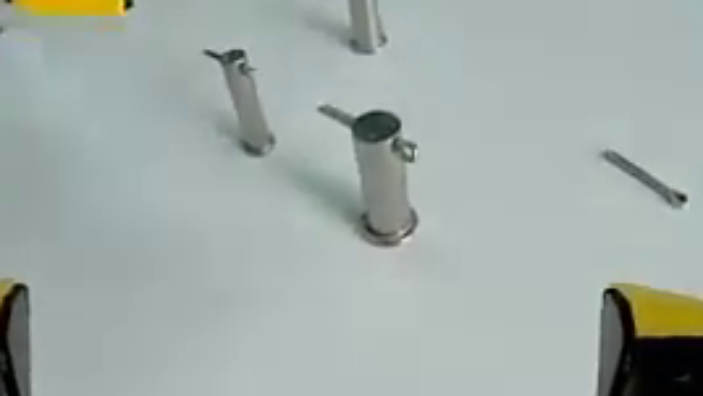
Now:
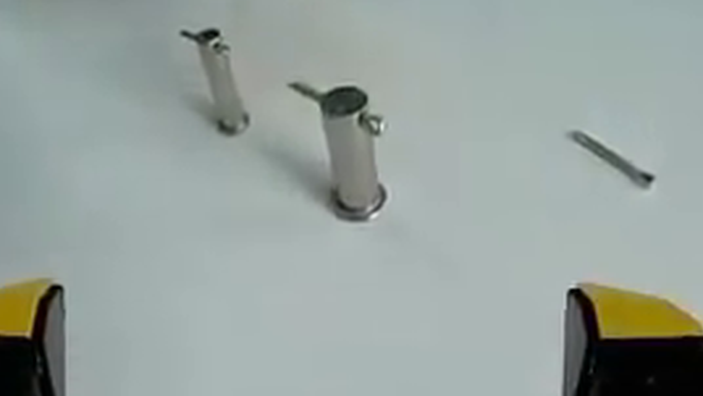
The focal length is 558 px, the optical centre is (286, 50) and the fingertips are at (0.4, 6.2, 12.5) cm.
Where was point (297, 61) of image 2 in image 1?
[324, 82]
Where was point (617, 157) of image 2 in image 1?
[649, 177]
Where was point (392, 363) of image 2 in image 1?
[423, 392]
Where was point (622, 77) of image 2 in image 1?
[650, 93]
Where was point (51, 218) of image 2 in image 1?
[70, 240]
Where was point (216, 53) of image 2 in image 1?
[241, 74]
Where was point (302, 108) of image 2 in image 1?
[332, 132]
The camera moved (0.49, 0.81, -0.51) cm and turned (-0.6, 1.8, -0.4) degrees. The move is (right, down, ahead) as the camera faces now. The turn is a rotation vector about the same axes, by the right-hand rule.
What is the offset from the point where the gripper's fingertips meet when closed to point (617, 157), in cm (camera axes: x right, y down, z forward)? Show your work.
In image 1: (649, 177)
Lens distortion: too large to triangulate
Depth by eye ~ 24.3 cm
Right of the camera ~ 16.7 cm
Down from the camera ~ 5.4 cm
Offset = (right, down, depth) - fingertips = (16.7, 5.4, 24.3) - (0.4, 6.2, 12.5) = (16.3, -0.8, 11.8) cm
Is that point where the fingertips would close? no
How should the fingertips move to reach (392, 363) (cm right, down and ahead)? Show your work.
In image 1: (423, 392)
Lens distortion: too large to triangulate
Depth by eye ~ 18.6 cm
Right of the camera ~ 4.0 cm
Down from the camera ~ 11.9 cm
Offset = (right, down, depth) - fingertips = (4.0, 11.9, 18.6) - (0.4, 6.2, 12.5) = (3.6, 5.7, 6.1) cm
Is that point where the fingertips would close? no
